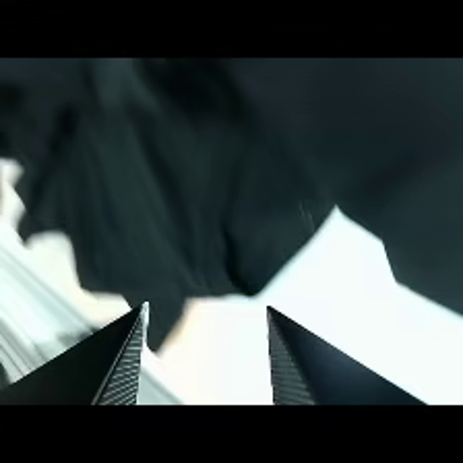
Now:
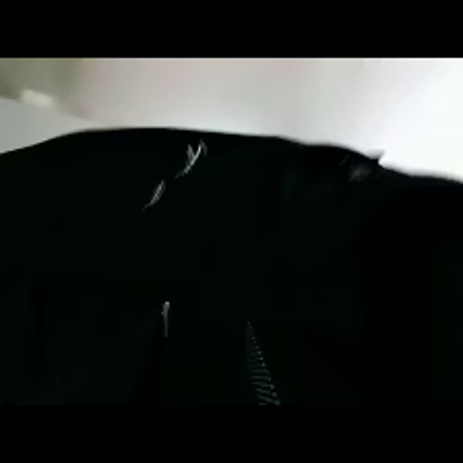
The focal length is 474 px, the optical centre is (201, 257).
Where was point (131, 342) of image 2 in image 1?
on the gripper
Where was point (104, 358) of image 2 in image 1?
on the gripper
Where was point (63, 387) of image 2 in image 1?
on the gripper
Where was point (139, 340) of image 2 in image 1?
on the gripper
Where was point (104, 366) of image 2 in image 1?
on the gripper
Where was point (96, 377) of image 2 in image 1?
on the gripper
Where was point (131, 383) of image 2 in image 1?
on the gripper
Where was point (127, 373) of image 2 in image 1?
on the gripper
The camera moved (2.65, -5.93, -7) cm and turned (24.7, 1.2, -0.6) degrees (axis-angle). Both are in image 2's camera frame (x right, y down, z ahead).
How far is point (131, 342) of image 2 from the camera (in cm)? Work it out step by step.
Same point in image 1: it moves with the camera, so can't triangulate
Depth ≈ 13.3 cm
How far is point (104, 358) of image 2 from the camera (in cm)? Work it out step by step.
Same point in image 1: it moves with the camera, so can't triangulate
Depth ≈ 12.3 cm
